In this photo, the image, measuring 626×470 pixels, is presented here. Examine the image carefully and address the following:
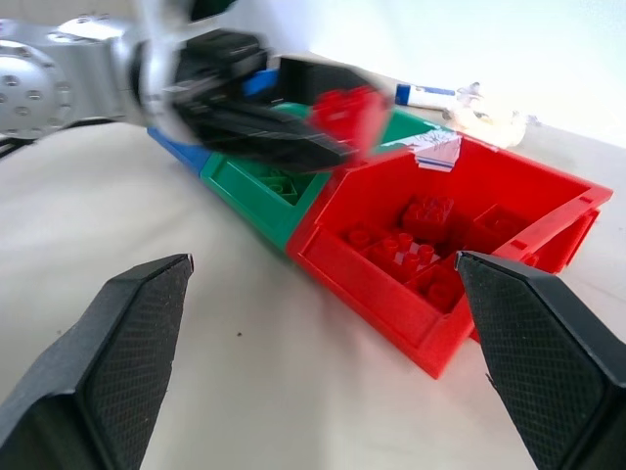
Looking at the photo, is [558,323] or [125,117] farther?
[125,117]

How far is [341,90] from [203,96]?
0.079m

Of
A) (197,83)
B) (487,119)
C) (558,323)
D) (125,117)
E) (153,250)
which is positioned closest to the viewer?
(558,323)

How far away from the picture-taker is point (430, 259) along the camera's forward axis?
248mm

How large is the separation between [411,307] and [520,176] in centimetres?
15.5

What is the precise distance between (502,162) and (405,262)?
0.426ft

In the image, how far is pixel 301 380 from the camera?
212 mm

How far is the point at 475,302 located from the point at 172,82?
0.174 metres

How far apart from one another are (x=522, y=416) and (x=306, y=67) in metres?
0.200

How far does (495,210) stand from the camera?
264 mm

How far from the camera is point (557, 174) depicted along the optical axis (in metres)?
0.276

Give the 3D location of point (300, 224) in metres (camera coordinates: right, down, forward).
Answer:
(-0.005, -0.006, 0.260)

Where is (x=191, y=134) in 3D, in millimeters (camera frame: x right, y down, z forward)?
(-58, -49, 191)

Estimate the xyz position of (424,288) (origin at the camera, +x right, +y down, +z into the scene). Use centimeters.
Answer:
(7.2, 3.4, 23.8)

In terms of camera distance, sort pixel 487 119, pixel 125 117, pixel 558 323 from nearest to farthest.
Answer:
pixel 558 323 < pixel 125 117 < pixel 487 119

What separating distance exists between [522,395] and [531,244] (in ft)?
0.514

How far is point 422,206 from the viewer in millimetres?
306

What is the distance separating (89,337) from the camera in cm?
6.2

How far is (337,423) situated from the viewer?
0.632 ft

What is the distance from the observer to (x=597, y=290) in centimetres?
27.6

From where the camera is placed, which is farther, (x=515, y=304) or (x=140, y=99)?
(x=140, y=99)

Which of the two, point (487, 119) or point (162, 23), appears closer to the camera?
point (162, 23)

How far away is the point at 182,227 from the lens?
326mm
